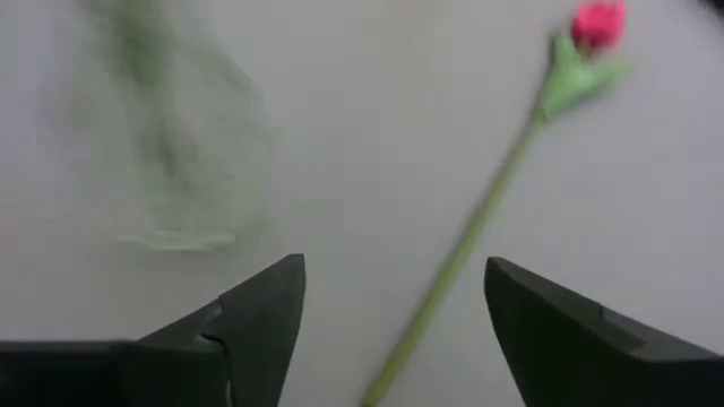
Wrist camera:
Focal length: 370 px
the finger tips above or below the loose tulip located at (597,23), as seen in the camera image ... below
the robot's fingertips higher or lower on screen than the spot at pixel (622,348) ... higher
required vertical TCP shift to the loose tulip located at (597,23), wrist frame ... up by 9 centimeters
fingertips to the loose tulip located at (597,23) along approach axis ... 22 centimeters
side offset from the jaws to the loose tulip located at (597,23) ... right by 17 centimeters
